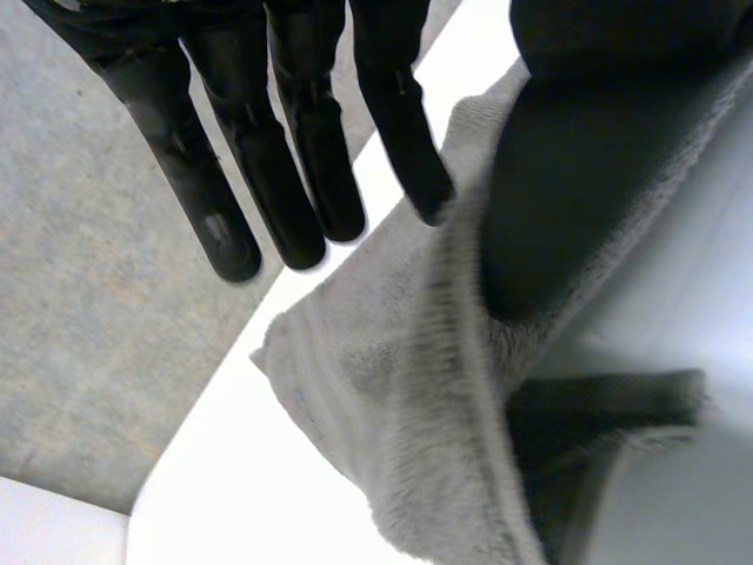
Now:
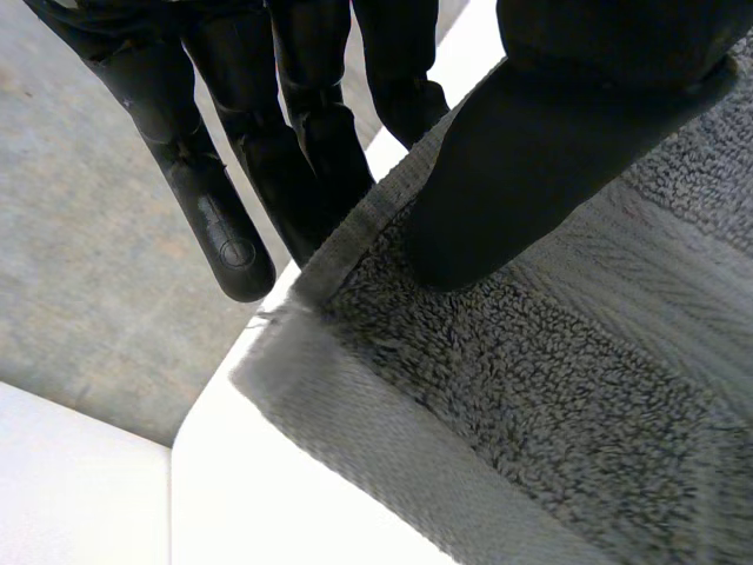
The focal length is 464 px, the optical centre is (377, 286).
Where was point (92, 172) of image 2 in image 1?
[37, 217]
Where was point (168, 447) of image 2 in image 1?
[126, 515]
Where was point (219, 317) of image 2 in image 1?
[183, 367]
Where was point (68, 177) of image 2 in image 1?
[10, 223]
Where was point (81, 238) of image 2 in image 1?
[25, 289]
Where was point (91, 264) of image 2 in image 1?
[36, 316]
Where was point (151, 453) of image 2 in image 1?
[106, 523]
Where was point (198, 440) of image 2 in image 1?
[157, 510]
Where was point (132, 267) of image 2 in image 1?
[84, 318]
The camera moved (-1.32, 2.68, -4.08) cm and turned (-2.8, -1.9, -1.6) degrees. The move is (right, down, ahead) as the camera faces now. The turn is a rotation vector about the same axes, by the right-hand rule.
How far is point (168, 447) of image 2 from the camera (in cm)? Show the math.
Match in image 1: (126, 515)
Lens distortion: small
With the camera's turn undone = (126, 515) rotated by (2.8, 1.9, 1.6) degrees = (145, 477)
Shift in y = 477 − 447 = 30 px
Pixels from centre = 477 − 286 = 191 px
Depth = (focal length × move down − pixels from centre × move ahead) ÷ shift = (464 × 2.68 − 191 × (-4.08)) ÷ 30 = (1243.52 − (-779.28)) ÷ 30 = 2022.8 ÷ 30 = 67.4 cm
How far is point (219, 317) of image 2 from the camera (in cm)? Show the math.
Match in image 1: (183, 367)
Lens distortion: small
With the camera's turn undone = (183, 367) rotated by (2.8, 1.9, 1.6) degrees = (200, 338)
Shift in y = 338 − 317 = 21 px
Pixels from centre = 338 − 286 = 52 px
Depth = (focal length × move down − pixels from centre × move ahead) ÷ shift = (464 × 2.68 − 52 × (-4.08)) ÷ 21 = (1243.52 − (-212.16)) ÷ 21 = 1455.68 ÷ 21 = 69.3 cm
